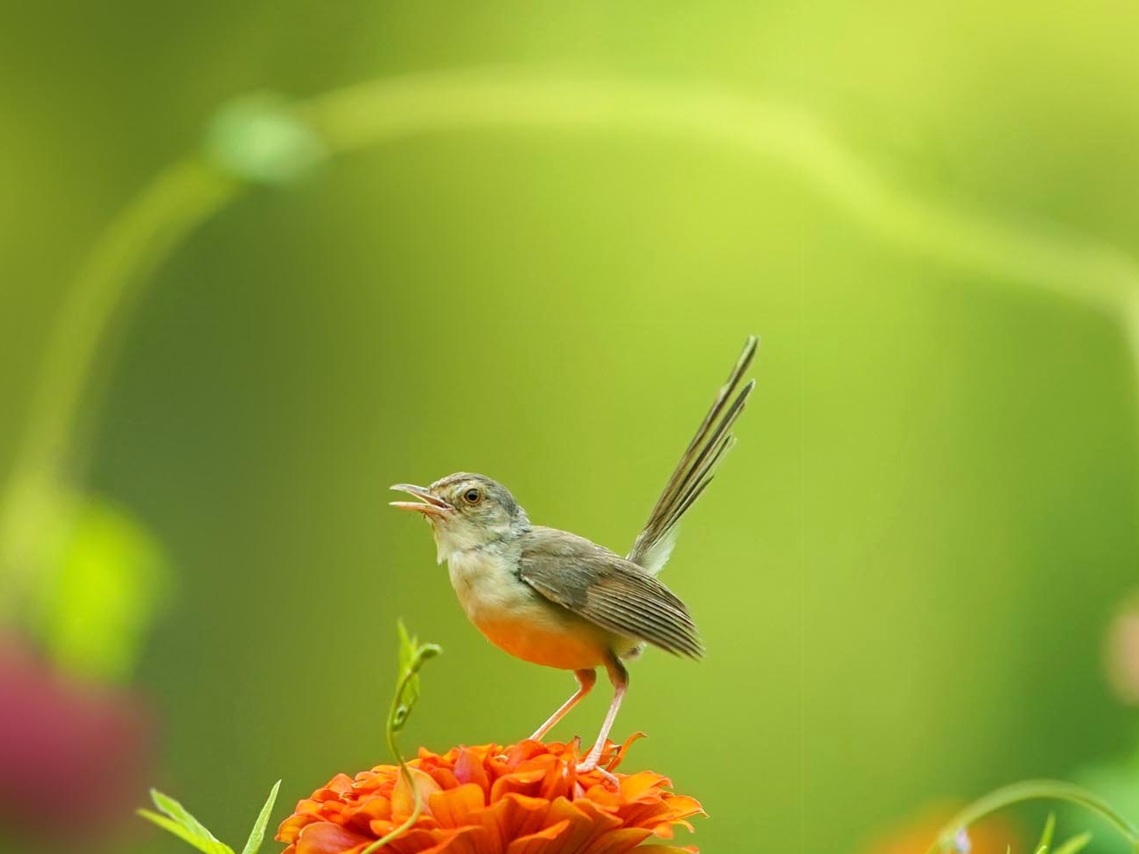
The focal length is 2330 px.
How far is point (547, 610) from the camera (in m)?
0.44
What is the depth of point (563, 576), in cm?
44.1
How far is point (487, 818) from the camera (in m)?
0.35
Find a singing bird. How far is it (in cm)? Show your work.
Position in the image: (576, 571)
Endpoints: (473, 624), (755, 383)
Size in the image = √((755 - 473)² + (624 - 383)²) = 371 px
Physical size ≈ 7.1 cm
Depth = focal length · physical size / size in the image = 2330 · 7.1 / 371 = 44.6 cm
